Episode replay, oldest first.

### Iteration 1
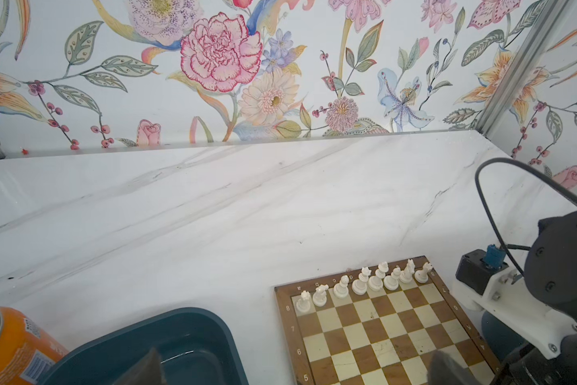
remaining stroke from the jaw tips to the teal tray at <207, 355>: 14 cm

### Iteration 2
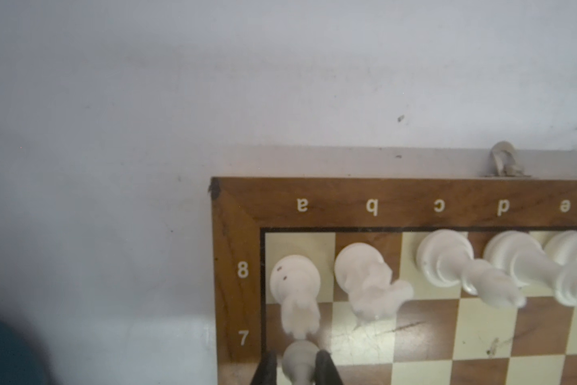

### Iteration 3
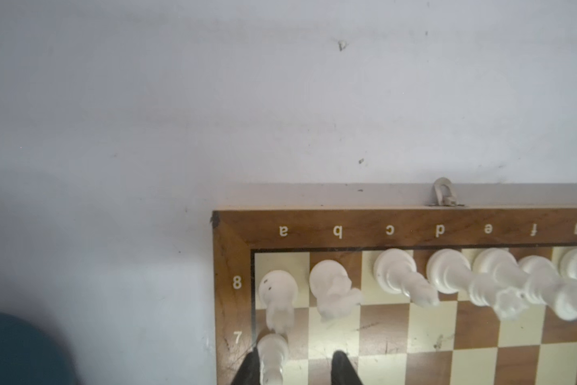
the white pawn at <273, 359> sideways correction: 1 cm to the left

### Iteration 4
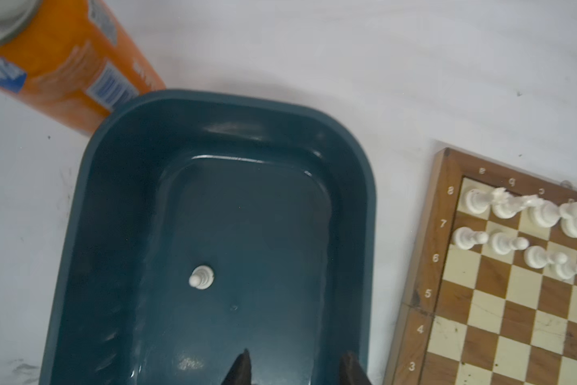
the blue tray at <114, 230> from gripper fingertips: 15 cm

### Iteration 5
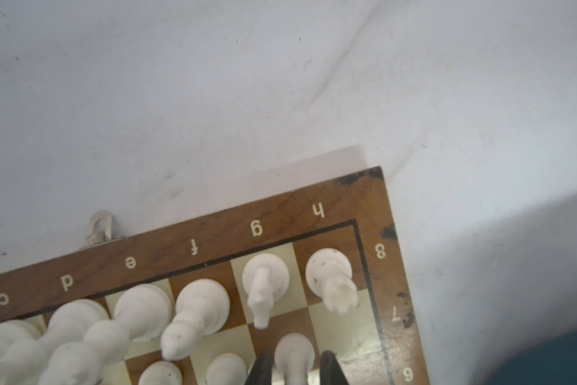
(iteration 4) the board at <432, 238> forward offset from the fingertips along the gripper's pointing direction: 11 cm
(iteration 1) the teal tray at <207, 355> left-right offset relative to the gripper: 10 cm to the left
